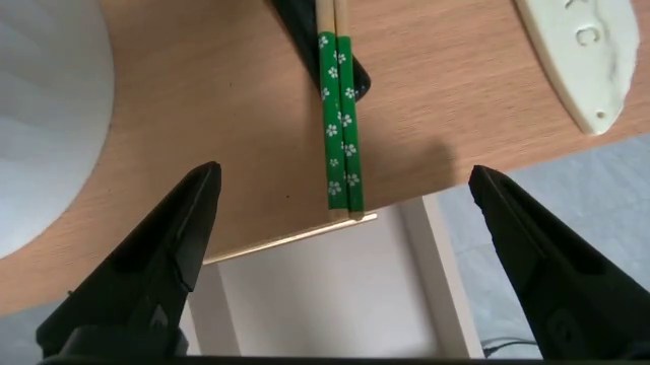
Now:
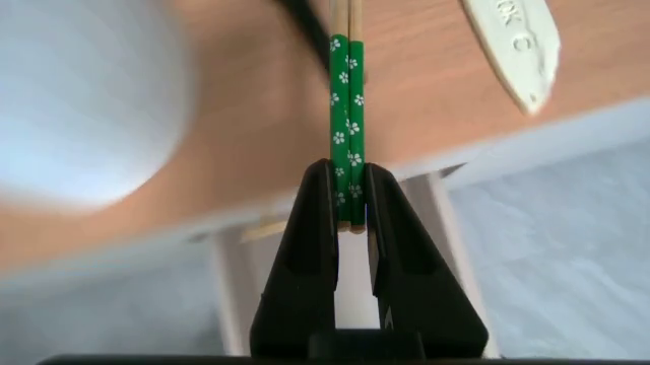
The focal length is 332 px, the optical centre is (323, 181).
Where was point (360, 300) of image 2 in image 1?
[338, 300]
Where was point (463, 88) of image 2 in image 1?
[504, 96]
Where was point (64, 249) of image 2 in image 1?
out of view
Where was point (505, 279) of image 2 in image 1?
[478, 261]
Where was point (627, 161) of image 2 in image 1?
hidden
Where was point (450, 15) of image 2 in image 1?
out of view
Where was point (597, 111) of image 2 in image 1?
out of view
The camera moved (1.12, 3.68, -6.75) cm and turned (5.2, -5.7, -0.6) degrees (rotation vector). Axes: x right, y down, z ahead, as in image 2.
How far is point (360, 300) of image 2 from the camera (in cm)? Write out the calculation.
In image 1: (338, 300)
Lens distortion: small
Corrected for the turn = (338, 300) rotated by (-5.2, 5.7, 0.6) degrees = (371, 337)
Parallax in y = 337 - 300 = 37 px
Pixels from centre = 337 - 181 = 156 px
Depth = (focal length · move down - pixels from centre · move ahead) / parallax = (332 · 3.68 - 156 · (-6.75)) / 37 = (1221.76 - (-1053)) / 37 = 2274.76 / 37 = 61.5 cm
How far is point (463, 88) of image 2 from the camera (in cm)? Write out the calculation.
In image 1: (504, 96)
Lens distortion: small
Corrected for the turn = (504, 96) rotated by (-5.2, 5.7, 0.6) degrees = (546, 125)
Parallax in x = 546 - 463 = 83 px
Pixels from centre = 546 - 323 = 223 px
Depth = (focal length · move right - pixels from centre · move ahead) / parallax = (332 · 1.12 - 223 · (-6.75)) / 83 = (371.84 - (-1505.25)) / 83 = 1877.09 / 83 = 22.6 cm
